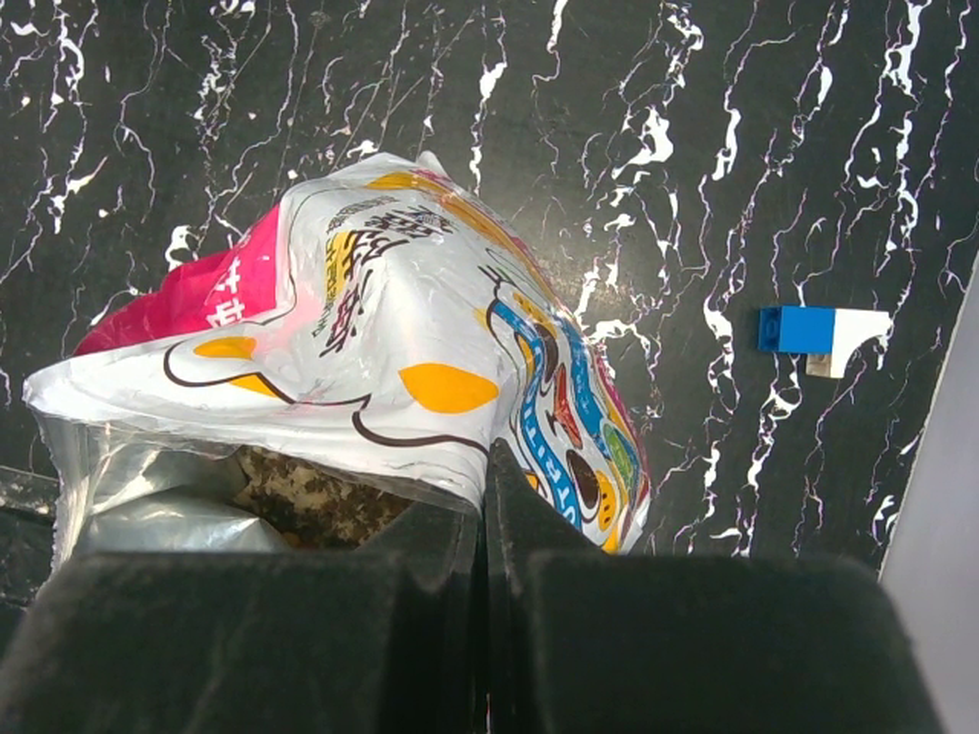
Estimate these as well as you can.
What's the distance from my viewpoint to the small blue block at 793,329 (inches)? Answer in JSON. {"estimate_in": 16.2}
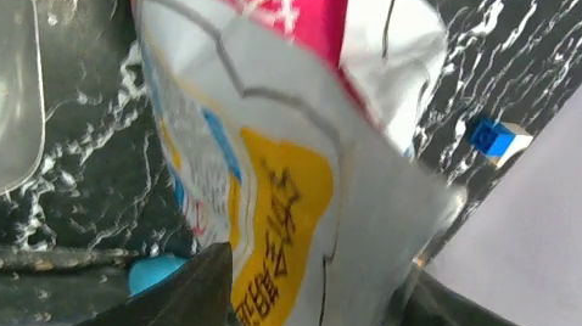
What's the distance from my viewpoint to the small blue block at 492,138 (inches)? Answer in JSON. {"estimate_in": 23.1}
